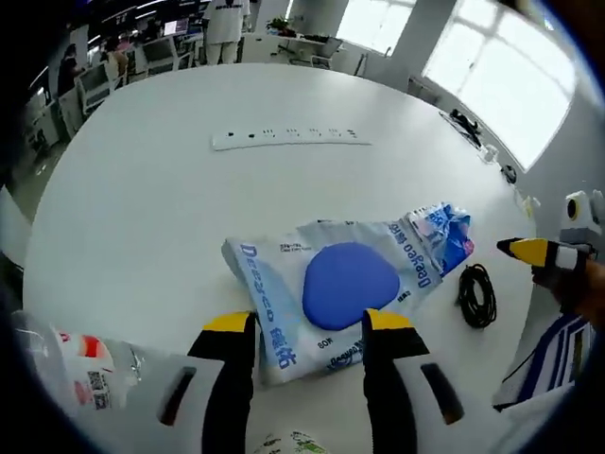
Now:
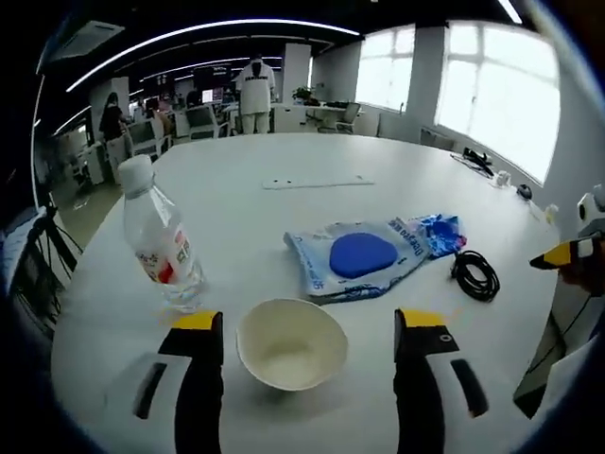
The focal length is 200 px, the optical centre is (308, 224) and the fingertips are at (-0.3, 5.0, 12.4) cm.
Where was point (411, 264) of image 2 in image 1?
[415, 300]
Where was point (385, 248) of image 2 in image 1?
[384, 274]
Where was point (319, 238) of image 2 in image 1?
[288, 250]
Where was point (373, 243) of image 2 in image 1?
[369, 263]
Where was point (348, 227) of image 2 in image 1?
[335, 230]
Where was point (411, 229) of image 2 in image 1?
[419, 238]
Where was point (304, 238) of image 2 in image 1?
[263, 250]
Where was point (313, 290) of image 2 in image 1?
[278, 372]
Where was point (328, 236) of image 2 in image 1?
[303, 245]
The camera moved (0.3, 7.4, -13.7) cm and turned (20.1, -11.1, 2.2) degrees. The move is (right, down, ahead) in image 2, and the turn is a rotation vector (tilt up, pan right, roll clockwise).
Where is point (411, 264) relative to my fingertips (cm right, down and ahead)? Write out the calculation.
Match in image 1: (415, 300)
Lens distortion: large, but it mostly cancels out here
With the camera's turn undone = (415, 300) rotated by (-20.1, 11.1, -2.2) degrees = (516, 414)
Shift in y = 414 - 264 = 150 px
Pixels from centre = 414 - 224 = 190 px
Depth = (focal length × move down - pixels from centre × move ahead) / shift = (200 × 7.4 - 190 × (-13.7)) / 150 = (1480 - (-2603)) / 150 = 4083 / 150 = 27.2 cm
Right of the camera ≈ 15.8 cm
Down from the camera ≈ 6.0 cm
Offset = (right, down, depth) - fingertips = (15.8, 6.0, 27.2) - (-0.3, 5.0, 12.4) = (16.1, 1.0, 14.8) cm
Between the fingers? no
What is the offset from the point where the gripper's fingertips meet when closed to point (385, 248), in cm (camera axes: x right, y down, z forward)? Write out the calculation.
Match in image 1: (384, 274)
Lens distortion: small
With the camera's turn undone = (384, 274) rotated by (-20.1, 11.1, -2.2) degrees = (457, 367)
Shift in y = 367 - 248 = 119 px
Pixels from centre = 367 - 224 = 143 px
Depth = (focal length × move down - pixels from centre × move ahead) / shift = (200 × 7.4 - 143 × (-13.7)) / 119 = (1480 - (-1959.1)) / 119 = 3439.1 / 119 = 28.9 cm
Right of the camera ≈ 11.8 cm
Down from the camera ≈ 3.6 cm
Offset = (right, down, depth) - fingertips = (11.8, 3.6, 28.9) - (-0.3, 5.0, 12.4) = (12.1, -1.4, 16.5) cm
Between the fingers? no
